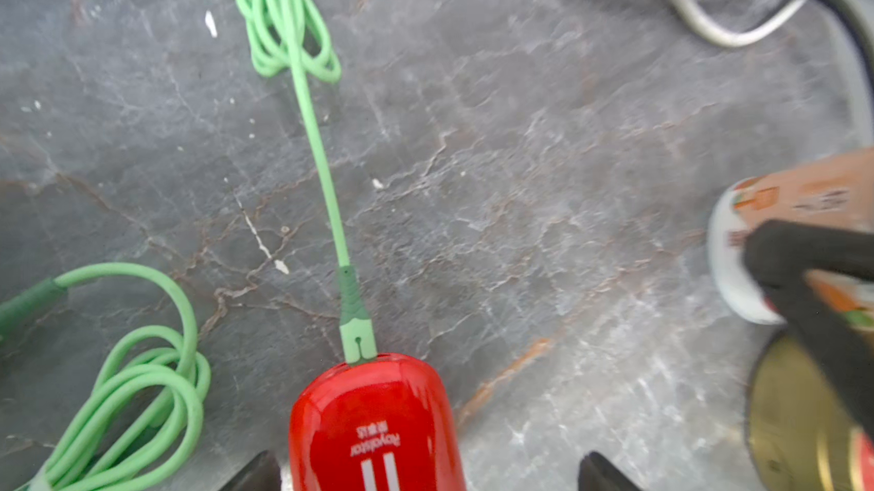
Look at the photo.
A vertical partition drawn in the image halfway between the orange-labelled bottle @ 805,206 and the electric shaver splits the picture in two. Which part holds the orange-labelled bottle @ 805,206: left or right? right
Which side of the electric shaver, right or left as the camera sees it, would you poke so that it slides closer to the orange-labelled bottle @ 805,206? left
